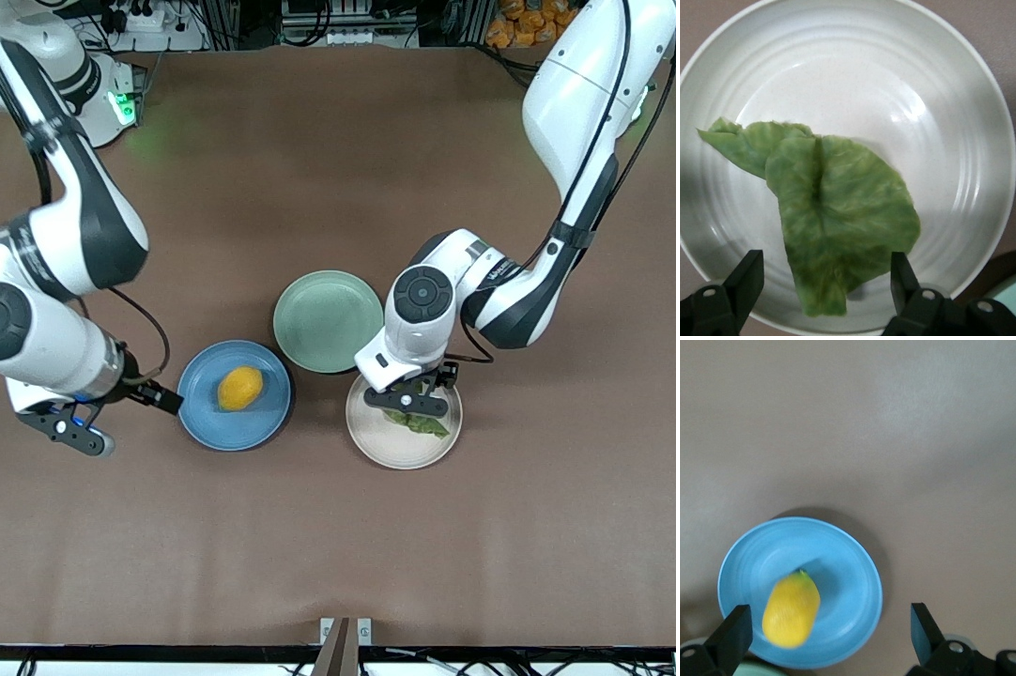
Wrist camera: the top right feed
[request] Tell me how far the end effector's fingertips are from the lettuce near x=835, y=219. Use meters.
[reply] about 0.030 meters
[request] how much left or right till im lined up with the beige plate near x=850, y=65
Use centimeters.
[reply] right: 1.4 centimeters
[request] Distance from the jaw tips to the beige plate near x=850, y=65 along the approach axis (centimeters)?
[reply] about 1.5 centimeters
